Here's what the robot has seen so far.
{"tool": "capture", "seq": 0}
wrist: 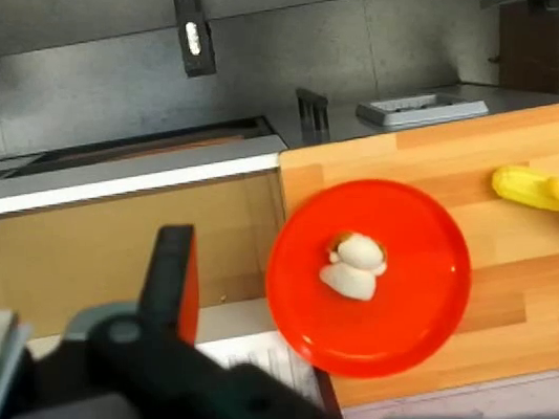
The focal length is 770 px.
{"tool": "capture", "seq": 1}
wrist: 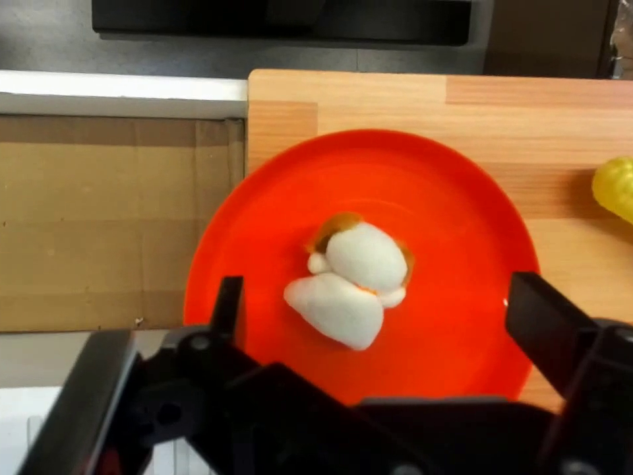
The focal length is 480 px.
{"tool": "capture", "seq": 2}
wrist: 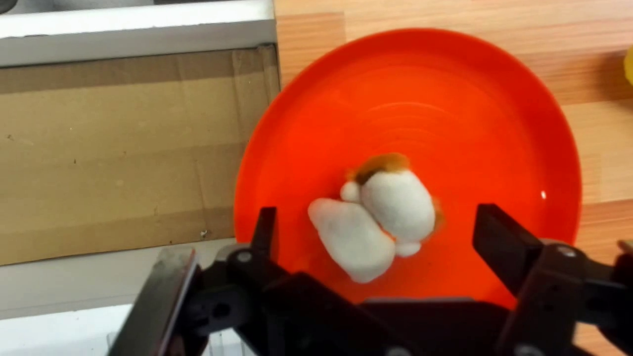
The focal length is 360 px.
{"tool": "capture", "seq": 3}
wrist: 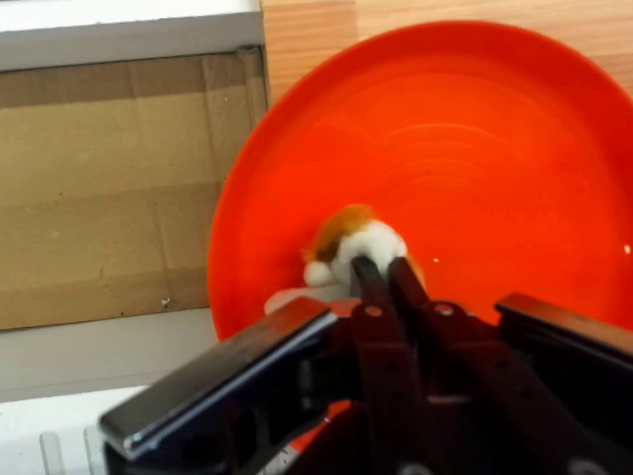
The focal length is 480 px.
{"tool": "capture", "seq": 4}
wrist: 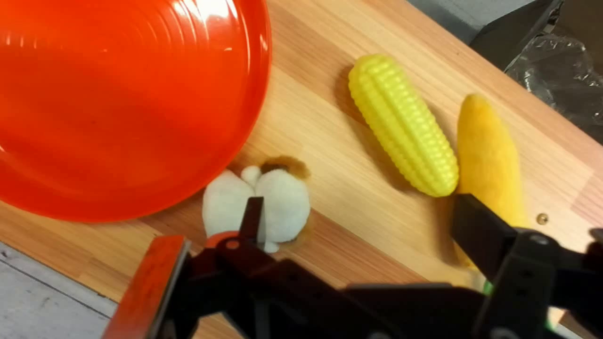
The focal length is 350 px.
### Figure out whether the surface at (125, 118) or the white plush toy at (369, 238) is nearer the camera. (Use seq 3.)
The white plush toy at (369, 238)

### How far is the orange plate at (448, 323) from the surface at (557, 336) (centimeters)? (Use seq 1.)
15.2 cm

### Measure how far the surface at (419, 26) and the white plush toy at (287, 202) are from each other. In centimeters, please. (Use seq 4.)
14.6 cm

